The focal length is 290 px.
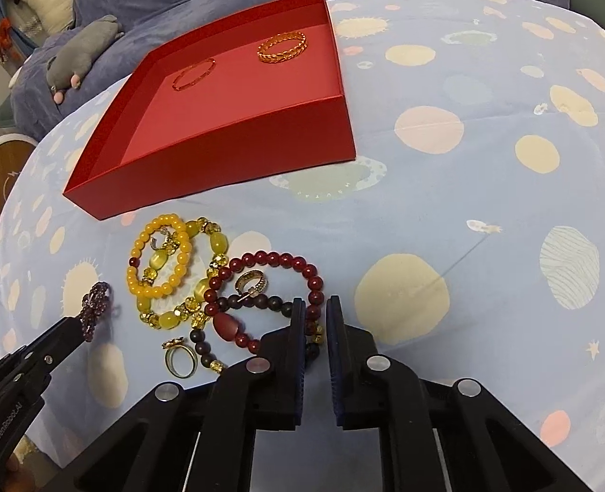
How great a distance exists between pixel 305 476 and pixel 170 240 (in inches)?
6.47

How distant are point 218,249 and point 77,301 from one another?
15.8 centimetres

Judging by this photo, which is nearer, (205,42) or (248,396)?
(248,396)

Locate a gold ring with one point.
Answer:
(181,360)

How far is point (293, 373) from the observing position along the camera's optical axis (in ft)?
0.27

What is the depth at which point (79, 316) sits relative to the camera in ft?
0.52

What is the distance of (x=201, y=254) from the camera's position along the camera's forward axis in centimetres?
18.1

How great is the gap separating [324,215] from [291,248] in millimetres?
26

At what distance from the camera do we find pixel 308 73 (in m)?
0.23

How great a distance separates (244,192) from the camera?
0.19m

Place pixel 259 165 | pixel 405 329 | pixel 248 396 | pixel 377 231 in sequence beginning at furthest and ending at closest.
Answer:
pixel 259 165, pixel 377 231, pixel 405 329, pixel 248 396

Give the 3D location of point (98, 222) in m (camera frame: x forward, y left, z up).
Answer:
(0.233, 0.196, 0.021)

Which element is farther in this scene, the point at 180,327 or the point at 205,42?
the point at 205,42

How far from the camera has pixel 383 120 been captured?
18.7 centimetres

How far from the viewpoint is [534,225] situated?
126 mm

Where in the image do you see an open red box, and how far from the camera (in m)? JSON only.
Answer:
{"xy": [236, 163], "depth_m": 0.177}

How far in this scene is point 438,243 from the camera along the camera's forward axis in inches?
5.55

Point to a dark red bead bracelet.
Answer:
(274, 258)

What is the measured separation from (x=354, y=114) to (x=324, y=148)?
0.05m

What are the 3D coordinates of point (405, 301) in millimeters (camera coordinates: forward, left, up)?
(134, -49, -27)
